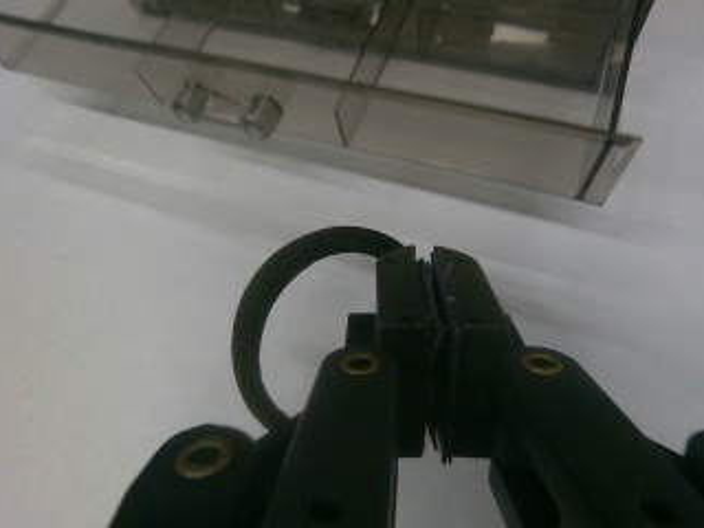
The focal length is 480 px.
Which one's further back, the spot at pixel (628, 298) or the spot at pixel (669, 73)?
spot at pixel (669, 73)

Which one's further back, the spot at pixel (317, 177) or the spot at pixel (566, 346)?
spot at pixel (317, 177)

Which one's further back, the spot at pixel (562, 302) or the spot at pixel (364, 159)?
spot at pixel (364, 159)

From this vantage point, how far off is the spot at pixel (78, 350)? I need it in meters. Round it. Digits only.
0.17

How far is the spot at pixel (562, 302) to the spot at pixel (628, 298)? I need it in meters. Round it. Digits only.
0.02

Please give distance of the spot at pixel (566, 346) from the spot at pixel (669, 73). I need it in meters. Round it. Digits only.
0.13

